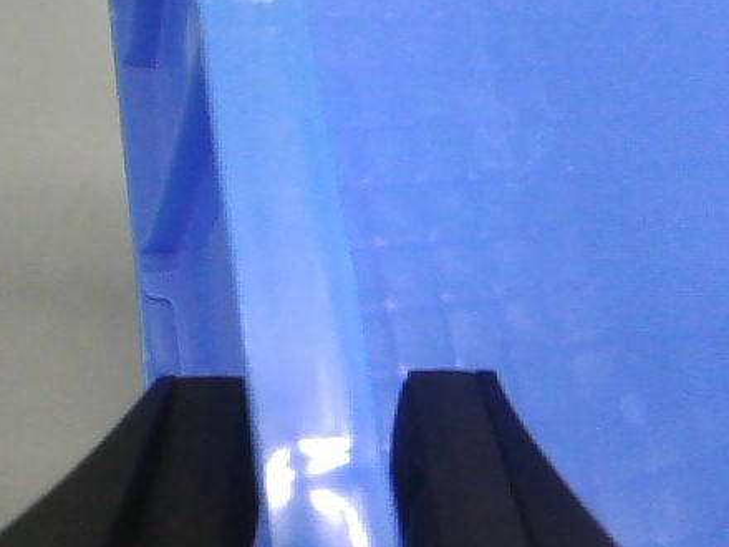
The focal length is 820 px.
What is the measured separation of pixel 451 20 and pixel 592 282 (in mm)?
113

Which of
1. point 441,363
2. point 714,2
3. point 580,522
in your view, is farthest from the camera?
point 714,2

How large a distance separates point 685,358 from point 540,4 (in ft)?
0.484

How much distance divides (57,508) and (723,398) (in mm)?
277

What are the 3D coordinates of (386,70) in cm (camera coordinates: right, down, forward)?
(0.8, -7.5, 29.7)

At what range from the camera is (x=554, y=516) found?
0.084 meters

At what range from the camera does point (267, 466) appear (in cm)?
9.6

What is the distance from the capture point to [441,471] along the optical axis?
3.51 inches

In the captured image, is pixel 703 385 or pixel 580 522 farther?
pixel 703 385

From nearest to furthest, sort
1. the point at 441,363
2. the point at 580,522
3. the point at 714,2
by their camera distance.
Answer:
the point at 580,522 → the point at 441,363 → the point at 714,2

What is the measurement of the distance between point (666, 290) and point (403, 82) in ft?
0.407

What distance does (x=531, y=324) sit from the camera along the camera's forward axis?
285mm

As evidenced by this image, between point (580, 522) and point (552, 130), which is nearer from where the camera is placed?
point (580, 522)

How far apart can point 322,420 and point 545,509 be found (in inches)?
1.07

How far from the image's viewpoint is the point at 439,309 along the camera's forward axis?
0.280 m

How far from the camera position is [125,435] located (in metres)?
0.095

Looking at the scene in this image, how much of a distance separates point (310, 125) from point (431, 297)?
17.5 cm

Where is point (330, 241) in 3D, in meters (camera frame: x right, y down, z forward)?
(-0.005, -0.004, 0.109)

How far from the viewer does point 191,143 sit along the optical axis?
147 mm

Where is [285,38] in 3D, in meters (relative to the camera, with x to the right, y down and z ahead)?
(-0.010, -0.031, 0.106)

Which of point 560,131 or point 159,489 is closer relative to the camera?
point 159,489

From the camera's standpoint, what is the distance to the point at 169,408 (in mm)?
101

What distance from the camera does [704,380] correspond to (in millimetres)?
303
